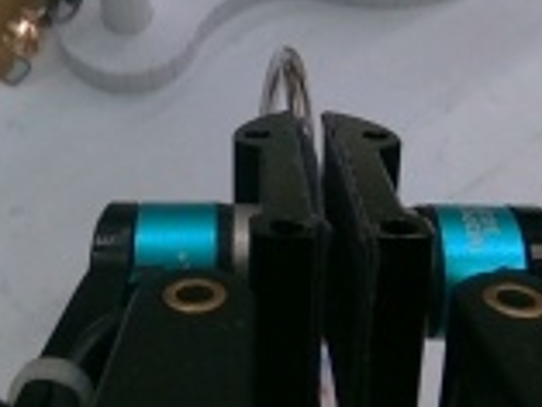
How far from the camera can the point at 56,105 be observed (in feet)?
0.96

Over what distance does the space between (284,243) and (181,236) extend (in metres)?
0.01

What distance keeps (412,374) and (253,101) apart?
227mm

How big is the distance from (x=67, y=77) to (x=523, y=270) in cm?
24.5

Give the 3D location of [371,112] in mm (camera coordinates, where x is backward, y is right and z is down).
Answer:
(-307, 41, -38)

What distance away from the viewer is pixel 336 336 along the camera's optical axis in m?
0.10

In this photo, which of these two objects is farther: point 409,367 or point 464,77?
point 464,77

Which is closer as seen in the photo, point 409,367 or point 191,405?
point 191,405

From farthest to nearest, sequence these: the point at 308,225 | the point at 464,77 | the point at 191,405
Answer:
the point at 464,77 > the point at 308,225 > the point at 191,405

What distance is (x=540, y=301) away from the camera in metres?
0.07

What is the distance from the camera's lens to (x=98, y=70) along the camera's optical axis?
287 mm

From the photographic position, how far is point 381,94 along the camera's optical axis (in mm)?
309

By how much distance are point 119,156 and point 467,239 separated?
22.1cm

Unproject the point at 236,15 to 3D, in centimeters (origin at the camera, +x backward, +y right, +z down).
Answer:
(-31.2, -1.5, -8.0)

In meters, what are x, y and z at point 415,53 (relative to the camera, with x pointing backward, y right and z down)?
(-0.317, 0.061, -0.064)

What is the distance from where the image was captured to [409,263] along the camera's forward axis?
0.08m

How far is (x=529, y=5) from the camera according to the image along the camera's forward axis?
330 millimetres

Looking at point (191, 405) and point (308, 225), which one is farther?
point (308, 225)

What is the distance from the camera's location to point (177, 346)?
0.07m

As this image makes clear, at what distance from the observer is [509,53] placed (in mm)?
322

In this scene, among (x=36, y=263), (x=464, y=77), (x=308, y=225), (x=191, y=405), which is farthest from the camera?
(x=464, y=77)

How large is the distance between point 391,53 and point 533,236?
241 mm

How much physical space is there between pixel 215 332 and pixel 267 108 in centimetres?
23.2
